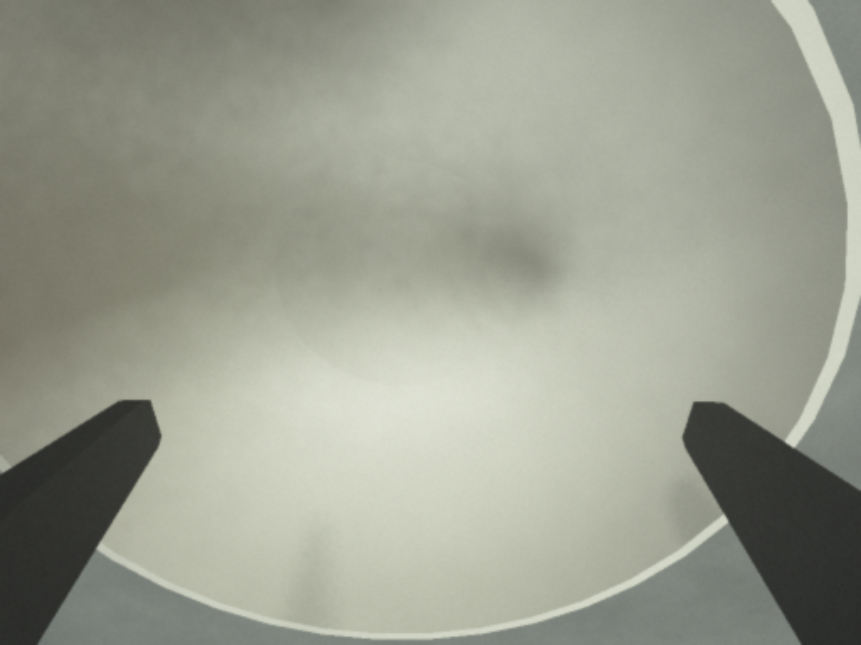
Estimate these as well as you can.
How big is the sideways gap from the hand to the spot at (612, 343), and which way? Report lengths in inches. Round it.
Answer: right 2 inches
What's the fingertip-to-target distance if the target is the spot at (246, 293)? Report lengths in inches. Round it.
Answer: 3 inches
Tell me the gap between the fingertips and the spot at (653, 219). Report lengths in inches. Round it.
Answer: 3 inches
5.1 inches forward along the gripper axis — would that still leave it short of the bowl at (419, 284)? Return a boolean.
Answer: false
